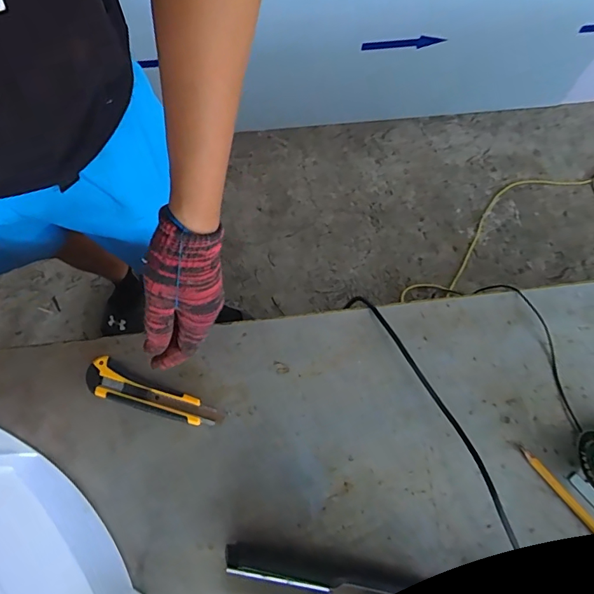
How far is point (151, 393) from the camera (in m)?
0.501
